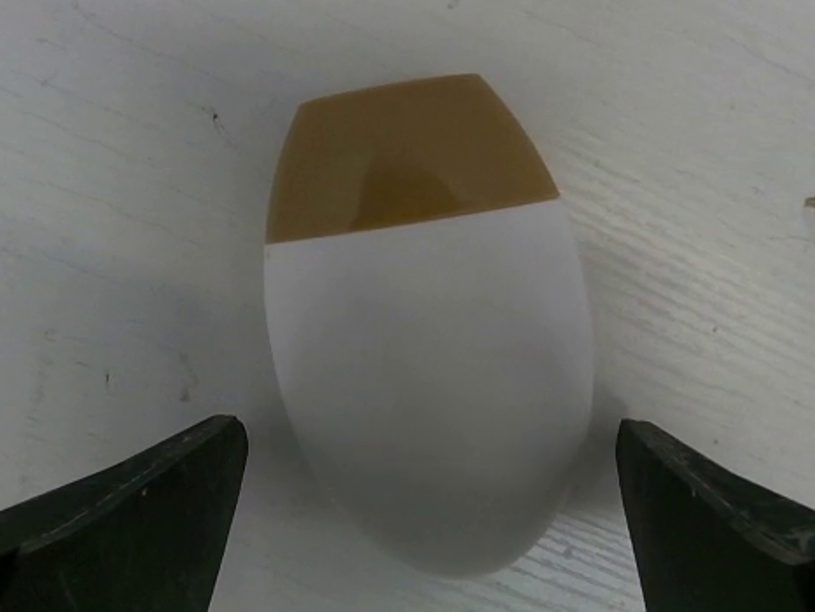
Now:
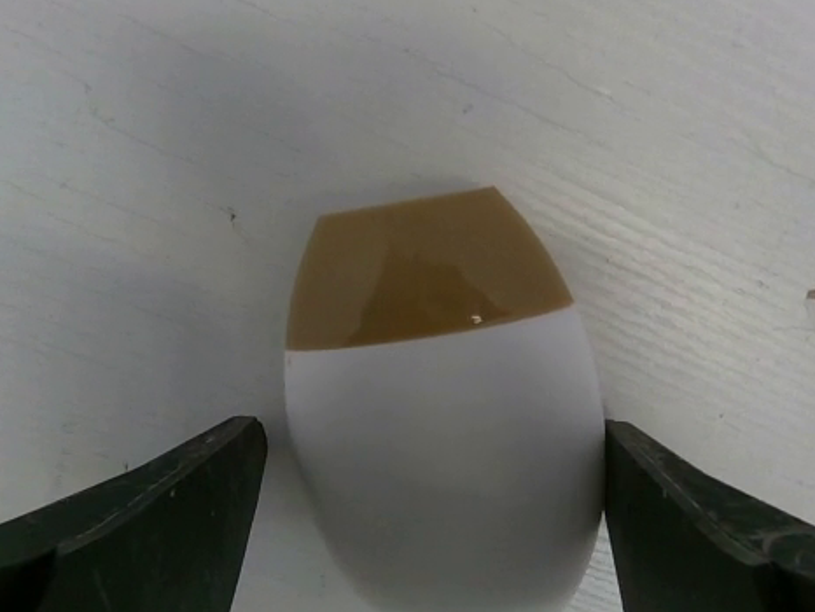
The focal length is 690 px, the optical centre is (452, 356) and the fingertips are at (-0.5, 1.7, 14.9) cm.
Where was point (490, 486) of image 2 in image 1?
[472, 382]
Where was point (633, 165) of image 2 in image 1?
[623, 64]
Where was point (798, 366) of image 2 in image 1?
[796, 278]
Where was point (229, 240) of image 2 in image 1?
[212, 141]
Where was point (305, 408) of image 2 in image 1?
[282, 302]
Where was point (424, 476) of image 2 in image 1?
[404, 370]
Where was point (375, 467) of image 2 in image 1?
[355, 362]
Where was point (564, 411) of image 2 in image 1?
[551, 304]
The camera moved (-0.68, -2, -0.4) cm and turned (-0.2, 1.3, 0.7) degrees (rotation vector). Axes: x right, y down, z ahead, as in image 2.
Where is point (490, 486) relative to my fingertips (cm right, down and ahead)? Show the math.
In image 1: (472, 382)
Lens distortion: small
Without the rotation = (472, 382) rotated by (0.2, -1.3, -0.7) degrees = (457, 379)
Parallax in y = 379 − 486 = -107 px
Pixels from centre = 379 − 356 = 23 px
Depth = (focal length × move down − pixels from centre × move ahead) ÷ parallax = (690 × (-2) − 23 × (-0.4)) ÷ (-107) = (-1380 − (-9.2)) ÷ (-107) = -1370.8 ÷ (-107) = 12.8 cm
Right of the camera = (x − centre x) × depth ÷ focal length = (490 − 452) × 12.8 ÷ 690 = 0.7 cm
Down from the camera = (y − centre y) × depth ÷ focal length = (486 − 356) × 12.8 ÷ 690 = 2.4 cm
Offset = (right, down, depth) − fingertips = (0.7, 2.4, 12.8) − (-0.5, 1.7, 14.9) = (1.2, 0.7, -2.1) cm
Is that point where the fingertips would close? maybe
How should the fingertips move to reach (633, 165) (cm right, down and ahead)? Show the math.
In image 1: (623, 64)
Lens distortion: small
Without the rotation = (623, 64) rotated by (0.2, -1.3, -0.7) degrees = (603, 61)
Parallax in y = 61 − 165 = -104 px
Pixels from centre = 61 − 356 = -295 px
Depth = (focal length × move down − pixels from centre × move ahead) ÷ parallax = (690 × (-2) − (-295) × (-0.4)) ÷ (-104) = (-1380 − 118) ÷ (-104) = -1498 ÷ (-104) = 14.4 cm
Right of the camera = (x − centre x) × depth ÷ focal length = (633 − 452) × 14.4 ÷ 690 = 3.8 cm
Down from the camera = (y − centre y) × depth ÷ focal length = (165 − 356) × 14.4 ÷ 690 = -4.0 cm
Offset = (right, down, depth) − fingertips = (3.8, -4.0, 14.4) − (-0.5, 1.7, 14.9) = (4.3, -5.7, -0.5) cm
Is that point where the fingertips would close? no
